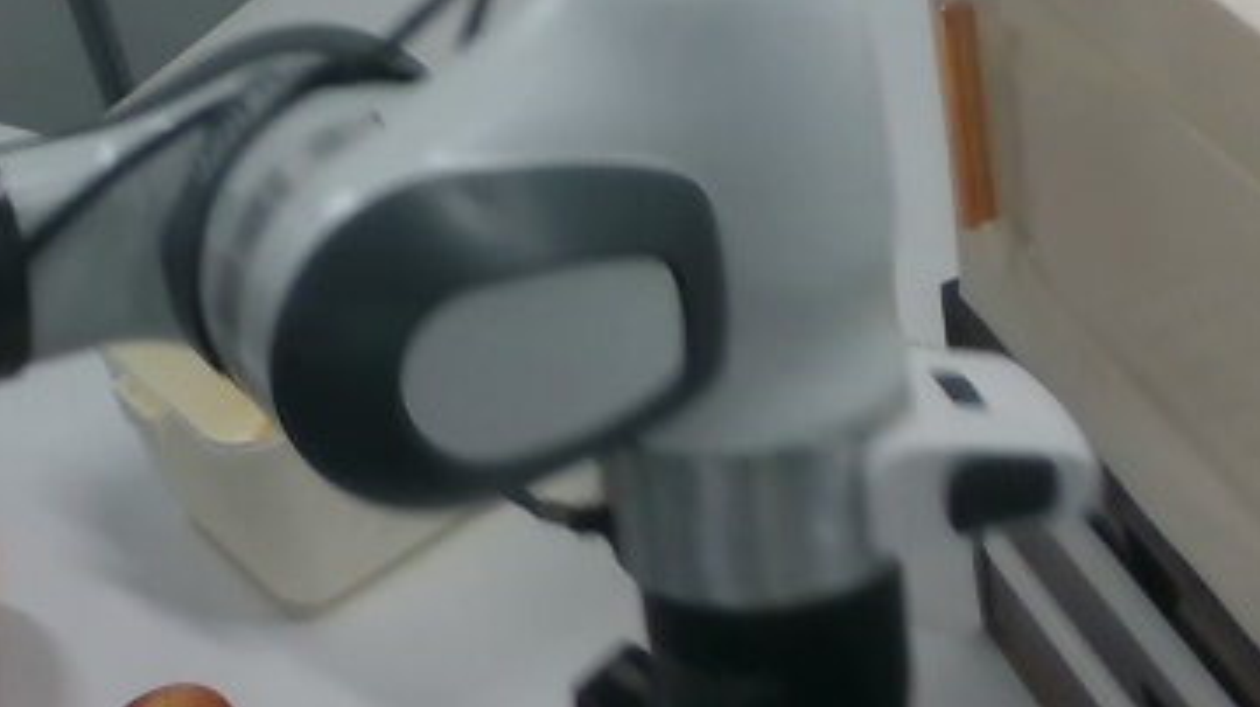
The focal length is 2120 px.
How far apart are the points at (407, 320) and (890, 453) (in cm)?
14.8
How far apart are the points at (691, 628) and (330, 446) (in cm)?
13.7
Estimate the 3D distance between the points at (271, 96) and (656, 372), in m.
0.128
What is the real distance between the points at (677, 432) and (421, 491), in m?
0.077
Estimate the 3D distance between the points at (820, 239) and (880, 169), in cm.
3.0
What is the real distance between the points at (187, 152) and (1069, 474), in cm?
24.9
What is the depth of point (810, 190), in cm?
51.7
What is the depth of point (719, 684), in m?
0.579
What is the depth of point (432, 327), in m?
0.479
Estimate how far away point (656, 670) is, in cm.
60.0
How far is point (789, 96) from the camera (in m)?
0.509
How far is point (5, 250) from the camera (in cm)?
56.4
